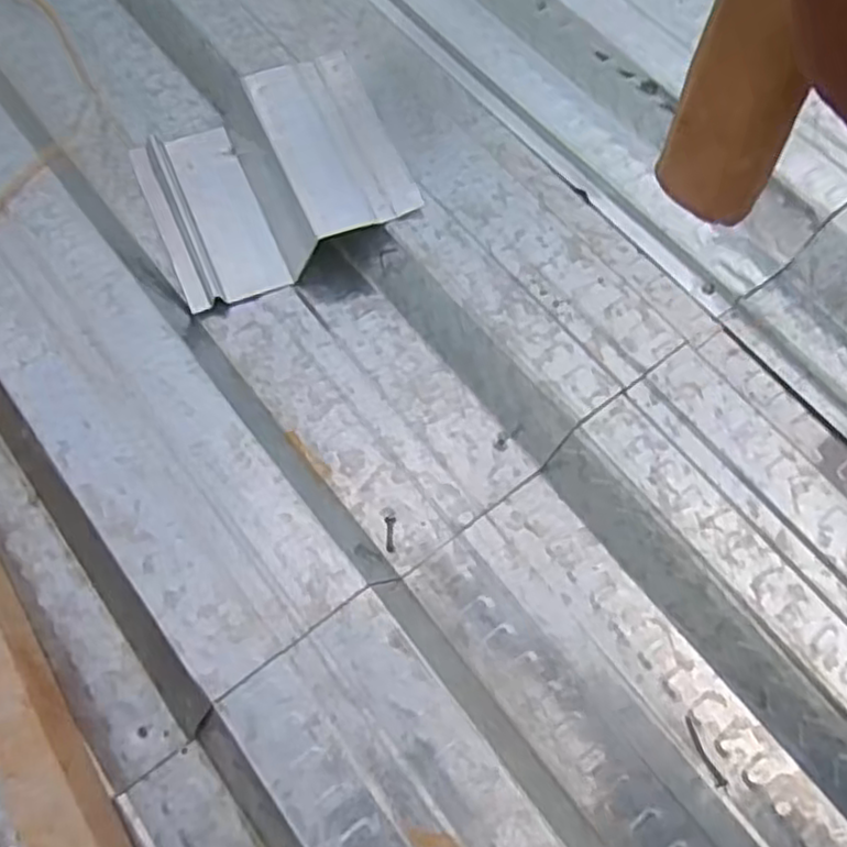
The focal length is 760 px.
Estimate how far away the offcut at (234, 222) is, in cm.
70.7
